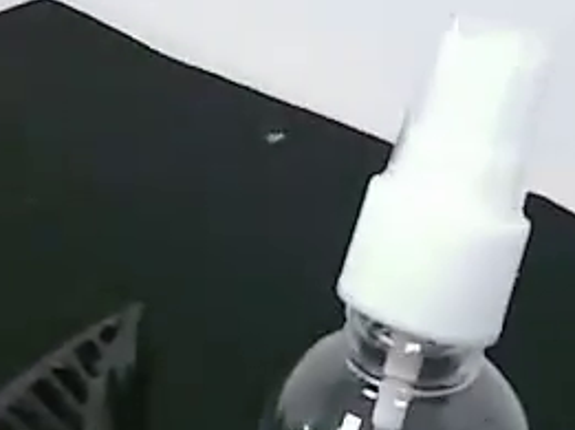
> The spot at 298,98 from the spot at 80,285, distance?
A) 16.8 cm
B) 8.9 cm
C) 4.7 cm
A)
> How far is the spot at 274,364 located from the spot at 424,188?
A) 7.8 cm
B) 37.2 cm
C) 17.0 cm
C)
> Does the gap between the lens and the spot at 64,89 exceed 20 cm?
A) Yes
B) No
A)
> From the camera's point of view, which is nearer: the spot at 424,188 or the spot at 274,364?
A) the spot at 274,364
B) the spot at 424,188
B)
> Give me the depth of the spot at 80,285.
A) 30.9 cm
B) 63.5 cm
A)
